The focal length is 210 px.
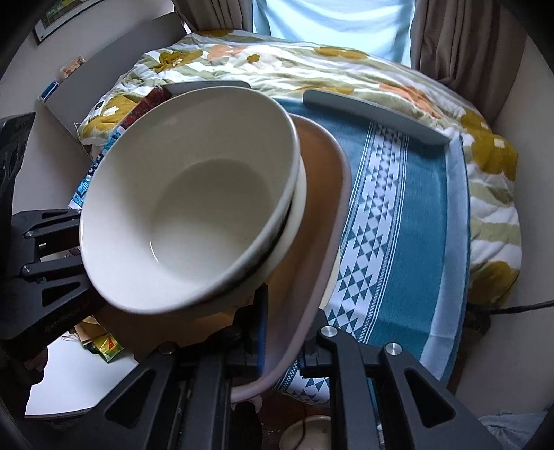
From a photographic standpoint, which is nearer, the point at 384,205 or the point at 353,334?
the point at 353,334

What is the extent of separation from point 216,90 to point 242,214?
0.07 meters

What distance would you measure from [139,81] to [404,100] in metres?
1.18

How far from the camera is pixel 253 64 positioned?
722 millimetres

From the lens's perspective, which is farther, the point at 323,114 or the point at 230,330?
the point at 323,114

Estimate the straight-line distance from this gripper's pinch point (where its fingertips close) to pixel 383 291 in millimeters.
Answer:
137

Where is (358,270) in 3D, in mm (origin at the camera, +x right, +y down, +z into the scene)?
(87, 36, 215)

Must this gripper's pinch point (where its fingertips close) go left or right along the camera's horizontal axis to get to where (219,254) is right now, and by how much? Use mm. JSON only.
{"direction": "left", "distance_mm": 29}

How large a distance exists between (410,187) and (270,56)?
897 mm

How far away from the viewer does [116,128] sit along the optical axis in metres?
0.33

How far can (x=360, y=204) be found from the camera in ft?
0.80

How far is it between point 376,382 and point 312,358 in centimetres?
2.8

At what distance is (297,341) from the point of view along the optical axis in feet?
0.23

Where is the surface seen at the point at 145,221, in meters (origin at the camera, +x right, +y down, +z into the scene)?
(-0.080, -0.009, 0.113)

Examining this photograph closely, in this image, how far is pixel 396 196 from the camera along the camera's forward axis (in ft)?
0.79

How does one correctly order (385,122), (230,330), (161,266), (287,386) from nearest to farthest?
(230,330), (161,266), (287,386), (385,122)

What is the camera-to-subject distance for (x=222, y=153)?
0.12m

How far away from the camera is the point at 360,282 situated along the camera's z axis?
0.21 meters

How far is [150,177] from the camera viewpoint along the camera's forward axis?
4.44 inches

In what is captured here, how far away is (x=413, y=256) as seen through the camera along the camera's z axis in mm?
212

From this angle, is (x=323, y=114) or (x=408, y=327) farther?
(x=323, y=114)

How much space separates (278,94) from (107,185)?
72.1cm

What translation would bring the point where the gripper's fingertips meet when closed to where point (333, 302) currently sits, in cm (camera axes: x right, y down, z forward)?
(5.7, 3.0, 7.6)

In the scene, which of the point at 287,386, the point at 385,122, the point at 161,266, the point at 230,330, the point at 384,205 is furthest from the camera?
the point at 385,122

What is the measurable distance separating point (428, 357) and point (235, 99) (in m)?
0.29

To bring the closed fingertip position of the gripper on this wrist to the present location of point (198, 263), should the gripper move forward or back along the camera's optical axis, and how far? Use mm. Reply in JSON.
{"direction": "back", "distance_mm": 27}

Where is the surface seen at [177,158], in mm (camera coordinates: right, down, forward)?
(-62, -49, 118)
